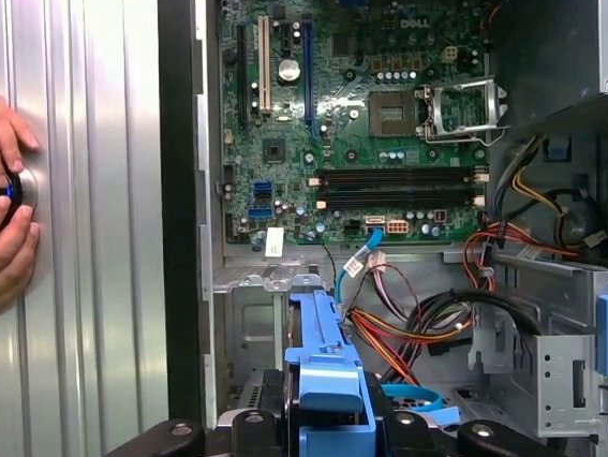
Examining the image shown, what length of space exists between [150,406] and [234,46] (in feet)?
1.177

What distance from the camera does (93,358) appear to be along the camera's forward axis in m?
0.419

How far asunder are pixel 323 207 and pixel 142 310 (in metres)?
0.208

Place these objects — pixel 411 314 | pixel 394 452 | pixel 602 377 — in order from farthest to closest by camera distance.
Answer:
pixel 411 314, pixel 602 377, pixel 394 452

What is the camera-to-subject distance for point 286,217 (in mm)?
394

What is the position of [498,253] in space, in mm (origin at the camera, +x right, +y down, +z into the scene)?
(167, 22, 367)

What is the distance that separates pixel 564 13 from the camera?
0.280 m

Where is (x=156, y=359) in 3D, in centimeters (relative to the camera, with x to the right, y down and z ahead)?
(-14.7, 13.1, 41.9)

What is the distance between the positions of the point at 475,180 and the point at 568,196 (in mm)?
100

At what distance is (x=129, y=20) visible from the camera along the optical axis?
0.410 m

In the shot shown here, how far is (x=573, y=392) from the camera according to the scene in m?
0.250

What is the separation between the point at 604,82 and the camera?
25.0 centimetres

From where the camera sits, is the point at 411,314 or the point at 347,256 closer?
the point at 411,314

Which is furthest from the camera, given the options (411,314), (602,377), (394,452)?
(411,314)

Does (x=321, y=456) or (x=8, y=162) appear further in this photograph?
(x=8, y=162)

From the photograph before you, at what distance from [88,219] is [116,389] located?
17.3cm

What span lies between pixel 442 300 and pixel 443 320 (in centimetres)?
3.8

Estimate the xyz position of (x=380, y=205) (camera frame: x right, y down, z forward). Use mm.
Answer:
(69, -21, 387)

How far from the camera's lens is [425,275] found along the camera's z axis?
40.6cm

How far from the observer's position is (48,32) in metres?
0.410

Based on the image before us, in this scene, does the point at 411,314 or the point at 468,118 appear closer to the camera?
the point at 411,314

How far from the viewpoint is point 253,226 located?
1.292 ft

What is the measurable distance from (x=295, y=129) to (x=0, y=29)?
1.028ft
